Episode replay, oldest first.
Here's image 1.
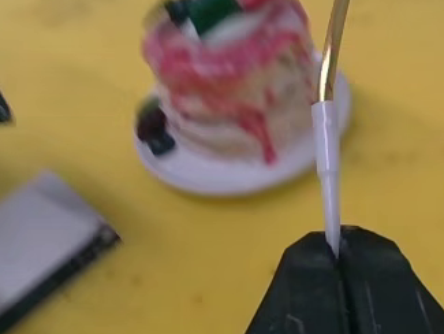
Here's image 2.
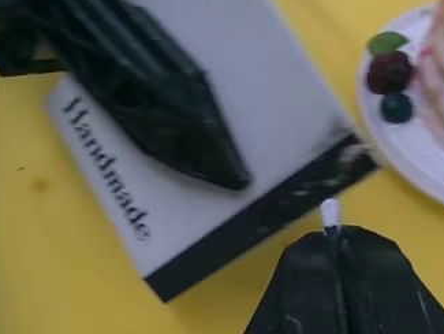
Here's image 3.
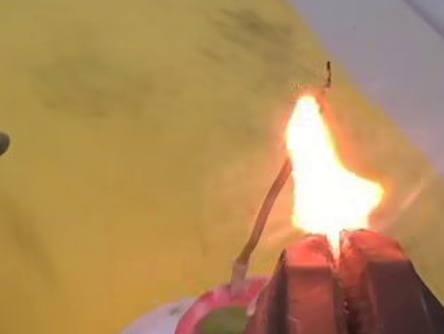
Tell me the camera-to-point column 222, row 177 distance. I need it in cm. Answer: 34.0
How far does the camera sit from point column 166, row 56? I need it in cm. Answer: 41.7
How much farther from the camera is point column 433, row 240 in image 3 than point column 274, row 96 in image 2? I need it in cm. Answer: 23.1
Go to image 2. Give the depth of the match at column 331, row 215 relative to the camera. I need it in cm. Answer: 10.5
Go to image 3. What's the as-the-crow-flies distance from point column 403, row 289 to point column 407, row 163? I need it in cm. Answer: 37.2
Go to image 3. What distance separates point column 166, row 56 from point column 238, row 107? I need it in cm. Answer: 6.9
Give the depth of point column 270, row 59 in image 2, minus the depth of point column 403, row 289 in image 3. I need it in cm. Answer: 6.2
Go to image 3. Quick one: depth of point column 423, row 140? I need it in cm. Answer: 47.7
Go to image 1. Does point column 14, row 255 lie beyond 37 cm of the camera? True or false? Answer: False
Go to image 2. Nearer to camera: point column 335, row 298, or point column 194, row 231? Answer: point column 335, row 298
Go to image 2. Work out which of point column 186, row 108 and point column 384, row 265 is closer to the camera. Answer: point column 384, row 265
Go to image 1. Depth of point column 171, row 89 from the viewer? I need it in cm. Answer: 26.2
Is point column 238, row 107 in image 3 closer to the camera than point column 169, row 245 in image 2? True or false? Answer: False
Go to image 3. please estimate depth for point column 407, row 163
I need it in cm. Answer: 41.9
